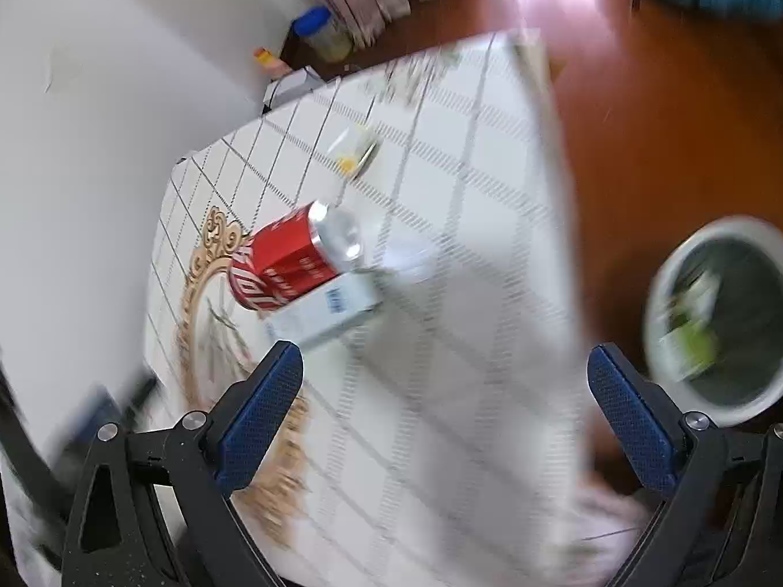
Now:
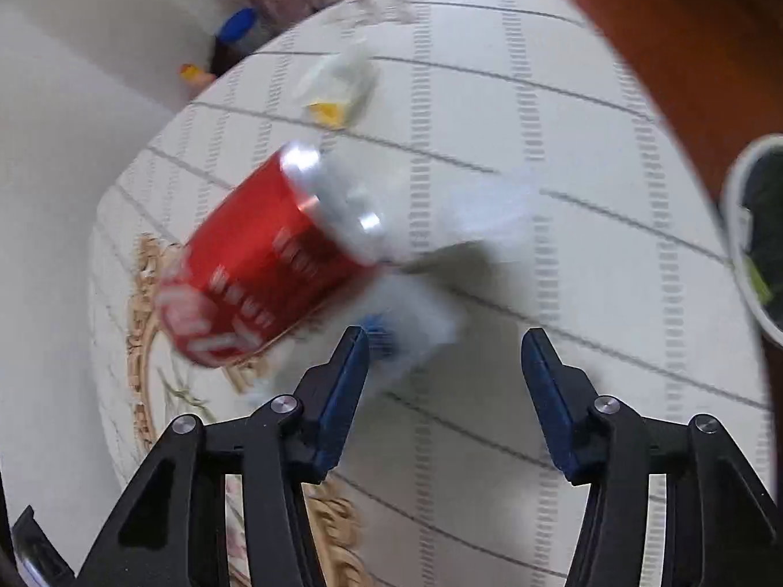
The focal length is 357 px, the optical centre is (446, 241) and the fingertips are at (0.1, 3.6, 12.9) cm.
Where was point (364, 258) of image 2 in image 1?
[342, 270]
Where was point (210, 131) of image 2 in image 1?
[270, 147]
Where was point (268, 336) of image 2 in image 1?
[290, 300]
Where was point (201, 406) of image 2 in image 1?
[232, 327]
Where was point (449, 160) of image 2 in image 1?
[405, 217]
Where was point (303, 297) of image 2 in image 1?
[310, 284]
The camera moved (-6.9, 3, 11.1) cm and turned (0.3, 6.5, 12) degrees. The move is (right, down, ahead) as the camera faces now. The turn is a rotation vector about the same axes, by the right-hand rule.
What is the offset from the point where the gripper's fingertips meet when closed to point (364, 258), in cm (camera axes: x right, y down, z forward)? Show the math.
Match in image 1: (342, 270)
Lens distortion: too large to triangulate
Estimated depth ≈ 11.5 cm
Right of the camera = (x - centre x) * depth / focal length = (364 - 446) * 11.5 / 357 = -2.6 cm
Down from the camera = (y - centre y) * depth / focal length = (258 - 241) * 11.5 / 357 = 0.5 cm
Offset = (right, down, depth) - fingertips = (-2.6, 0.5, 11.5) - (0.1, 3.6, 12.9) = (-2.7, -3.1, -1.4) cm
If I closed now, would that point be between the fingertips? no
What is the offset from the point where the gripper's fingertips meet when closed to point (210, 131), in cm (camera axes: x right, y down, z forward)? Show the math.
Match in image 1: (270, 147)
Lens distortion: too large to triangulate
Estimated depth ≈ 22.6 cm
Right of the camera ≈ -18.7 cm
Down from the camera ≈ -8.7 cm
Offset = (right, down, depth) - fingertips = (-18.7, -8.7, 22.6) - (0.1, 3.6, 12.9) = (-18.8, -12.3, 9.7) cm
If I closed now, would that point be between the fingertips? no
